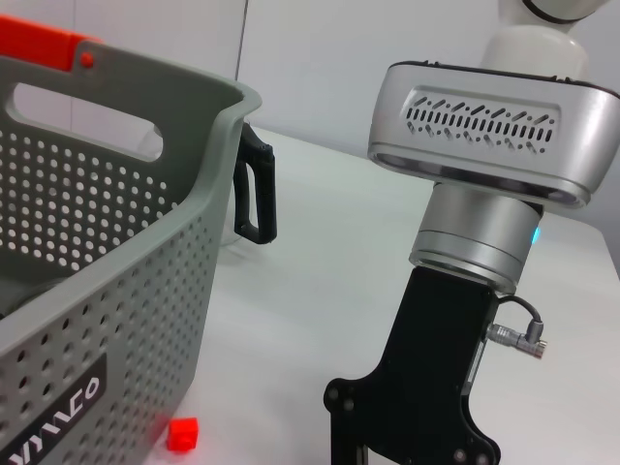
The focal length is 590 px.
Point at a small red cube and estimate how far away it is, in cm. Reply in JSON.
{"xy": [181, 428], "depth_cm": 33.9}
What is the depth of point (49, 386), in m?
0.199
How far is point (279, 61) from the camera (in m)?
0.916
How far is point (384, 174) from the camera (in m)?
0.871
